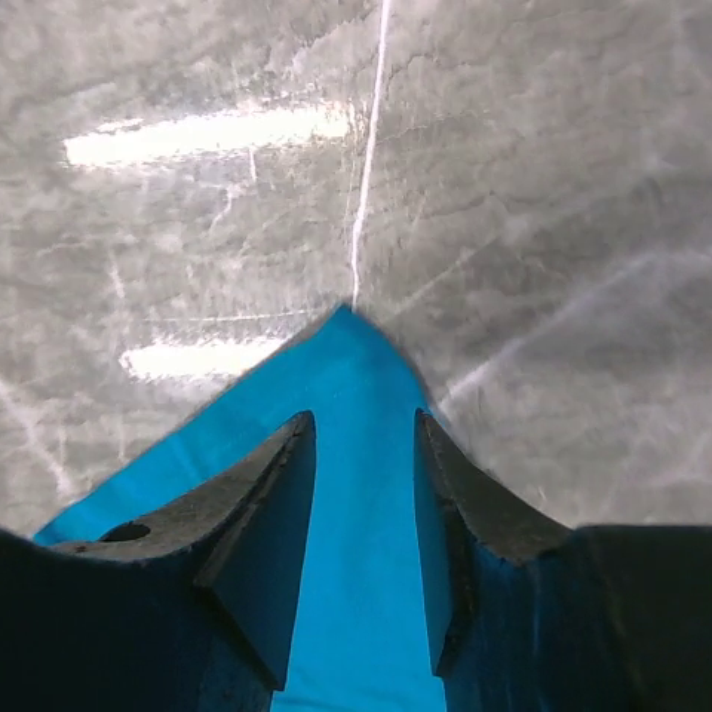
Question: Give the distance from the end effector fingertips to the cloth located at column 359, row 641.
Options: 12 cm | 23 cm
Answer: 12 cm

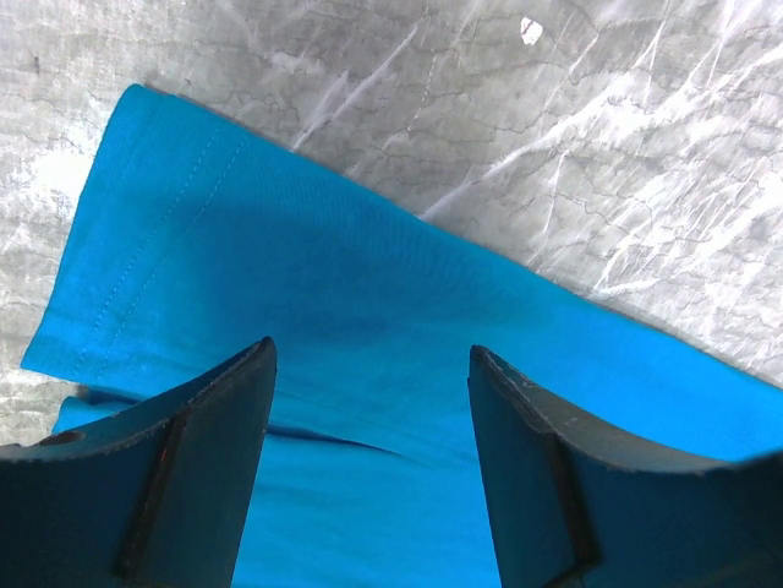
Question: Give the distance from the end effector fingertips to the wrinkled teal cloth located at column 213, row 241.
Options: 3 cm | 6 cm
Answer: 6 cm

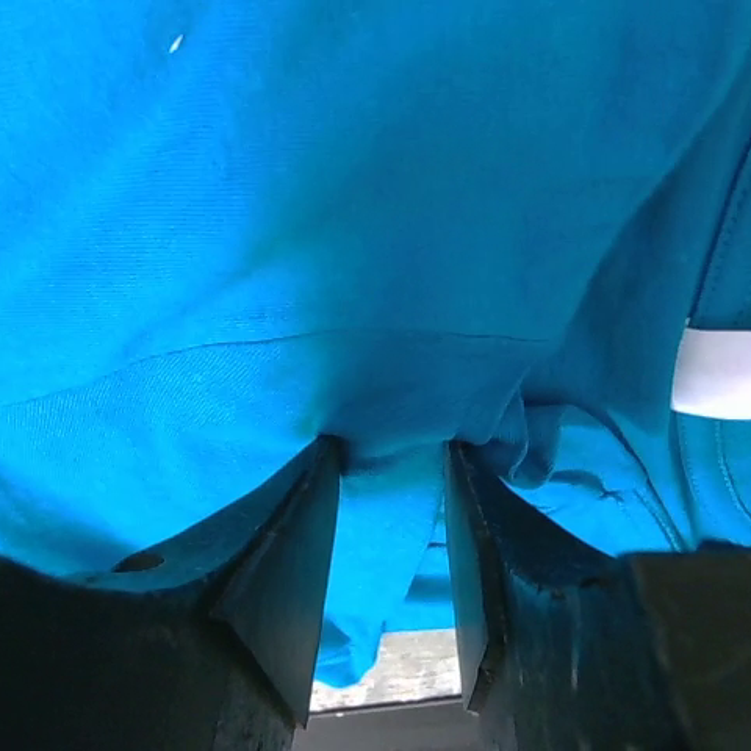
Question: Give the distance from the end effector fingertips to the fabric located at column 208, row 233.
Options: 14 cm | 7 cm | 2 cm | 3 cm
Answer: 7 cm

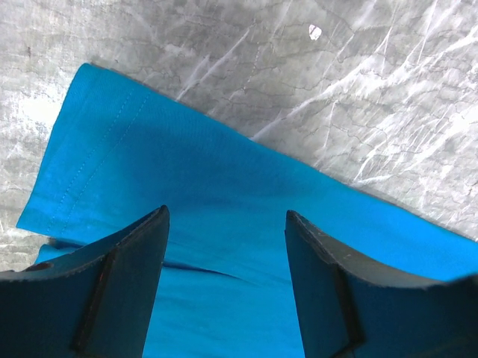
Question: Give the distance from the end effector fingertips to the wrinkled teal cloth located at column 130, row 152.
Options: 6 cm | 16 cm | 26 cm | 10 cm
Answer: 6 cm

